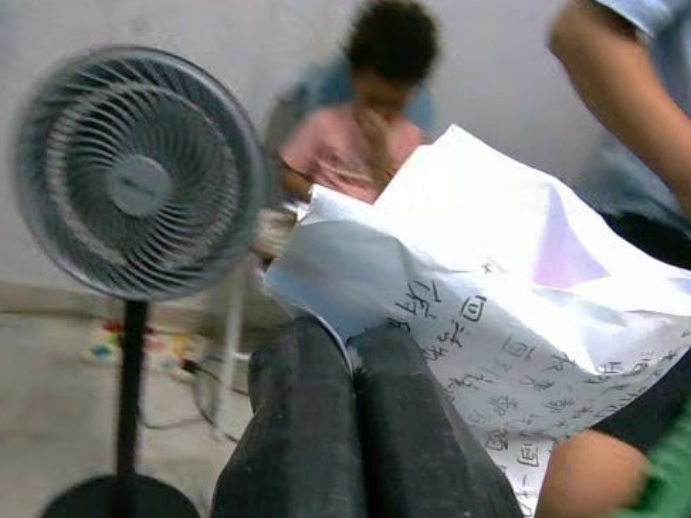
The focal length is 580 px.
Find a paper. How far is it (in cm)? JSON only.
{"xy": [544, 321], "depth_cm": 9.5}
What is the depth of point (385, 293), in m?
0.096
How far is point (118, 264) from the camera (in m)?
0.623
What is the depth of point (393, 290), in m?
0.096
